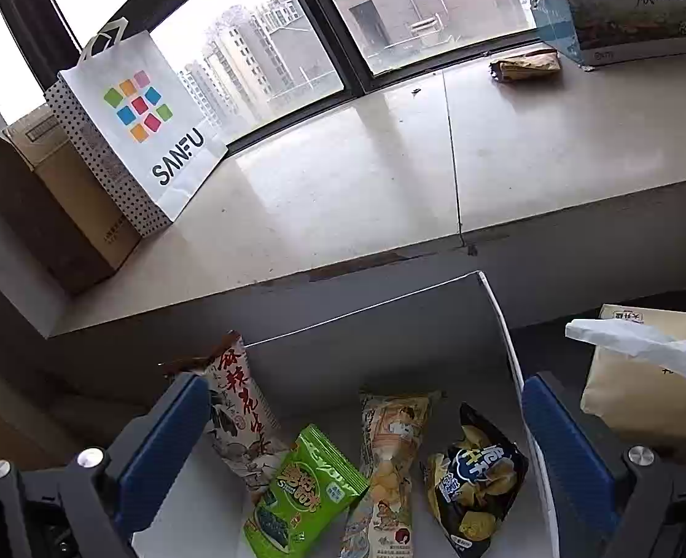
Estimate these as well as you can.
Which is at a greater distance from the camera, the tissue pack near (670, 385) or the cardboard carton near (56, 206)? Answer in a sentence. My answer is the cardboard carton.
Which is at a greater distance from the camera, the stone windowsill near (370, 188) or point (654, 198)? Answer in a sentence. My answer is the stone windowsill near (370, 188).
Which is at a greater distance from the camera, the black chip pack near (477, 486) or point (249, 357)? Answer in a sentence. My answer is point (249, 357).
Which is at a greater distance from the camera, the SANFU paper bag near (142, 126) or the pale chip pack near (385, 495)? Answer in a sentence. My answer is the SANFU paper bag.
Which is at a greater distance from the camera, point (179, 236) or point (236, 385)? Answer in a sentence. My answer is point (179, 236).
